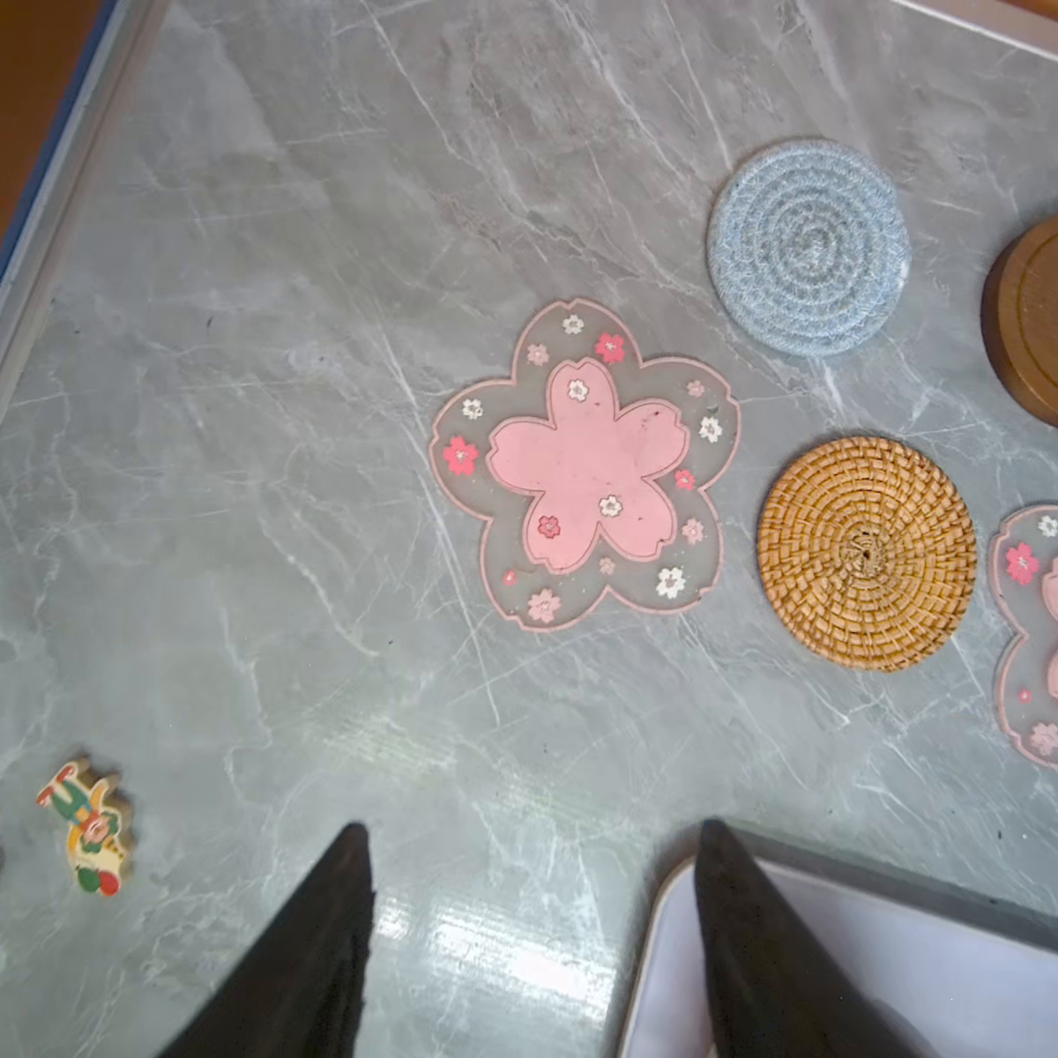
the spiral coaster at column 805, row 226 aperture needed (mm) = 105
